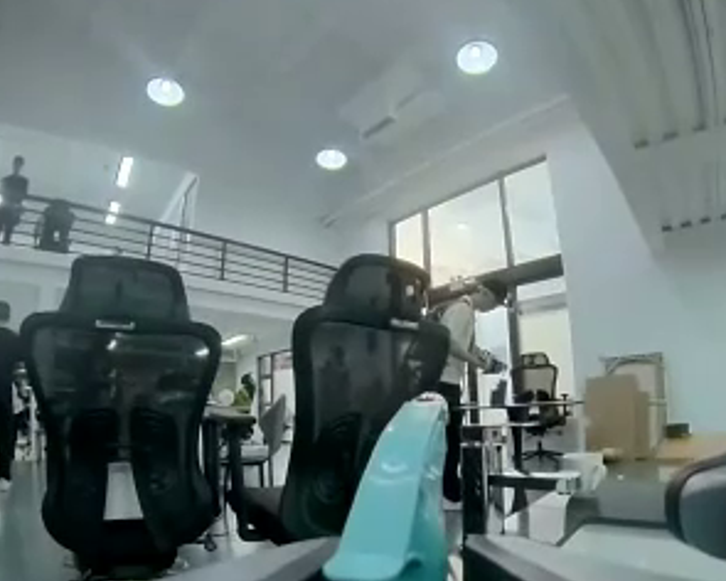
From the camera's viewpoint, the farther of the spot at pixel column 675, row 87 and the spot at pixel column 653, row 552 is the spot at pixel column 675, row 87.
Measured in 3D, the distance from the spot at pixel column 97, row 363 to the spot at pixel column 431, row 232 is 6.08 meters.
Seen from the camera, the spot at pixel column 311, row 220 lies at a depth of 7.27 meters.
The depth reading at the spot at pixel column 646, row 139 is 2.27 meters.
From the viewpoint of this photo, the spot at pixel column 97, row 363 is 0.82 meters away.
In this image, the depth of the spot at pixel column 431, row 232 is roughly 6.48 meters.
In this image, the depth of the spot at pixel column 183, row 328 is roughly 0.91 meters.
